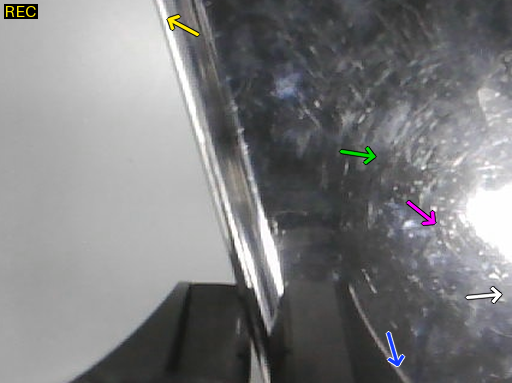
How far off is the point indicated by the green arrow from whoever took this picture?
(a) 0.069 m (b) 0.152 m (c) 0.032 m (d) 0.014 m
b
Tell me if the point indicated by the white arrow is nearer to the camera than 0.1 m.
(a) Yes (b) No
b
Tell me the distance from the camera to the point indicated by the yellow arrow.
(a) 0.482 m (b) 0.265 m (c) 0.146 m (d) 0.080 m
c
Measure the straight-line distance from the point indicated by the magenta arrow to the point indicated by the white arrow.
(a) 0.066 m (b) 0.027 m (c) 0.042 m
b
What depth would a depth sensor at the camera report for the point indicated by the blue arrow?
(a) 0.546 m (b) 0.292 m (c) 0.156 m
c
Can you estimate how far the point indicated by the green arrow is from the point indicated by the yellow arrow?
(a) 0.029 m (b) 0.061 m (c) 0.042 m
b
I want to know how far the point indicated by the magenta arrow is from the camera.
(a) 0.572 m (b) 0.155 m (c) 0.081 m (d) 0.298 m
b
